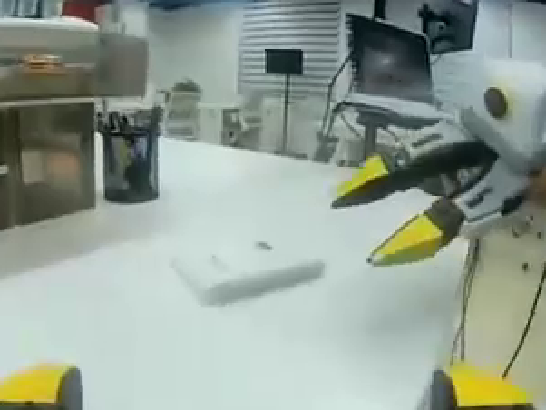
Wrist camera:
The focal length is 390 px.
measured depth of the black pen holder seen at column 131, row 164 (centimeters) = 50.3
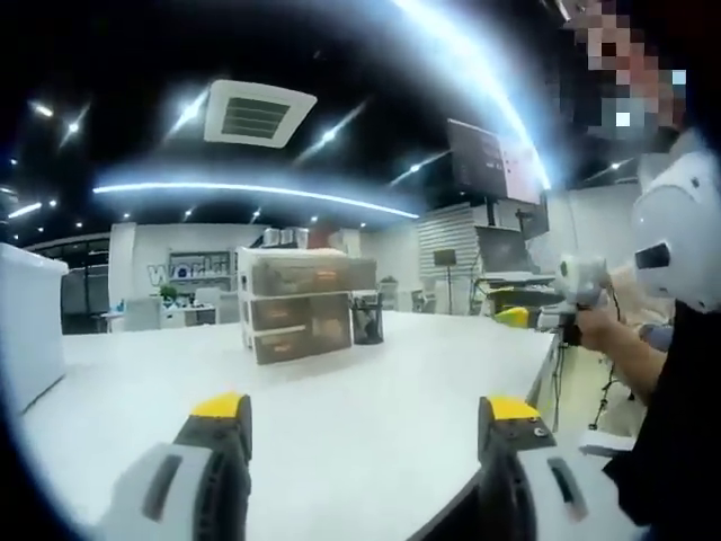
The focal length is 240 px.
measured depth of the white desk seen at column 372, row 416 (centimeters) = 25.3
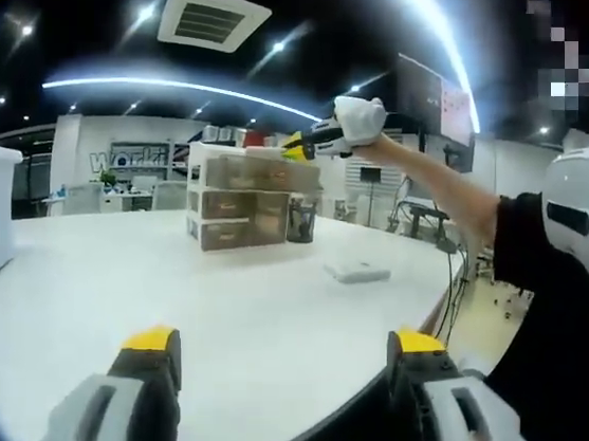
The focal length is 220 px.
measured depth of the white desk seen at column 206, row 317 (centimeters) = 23.4
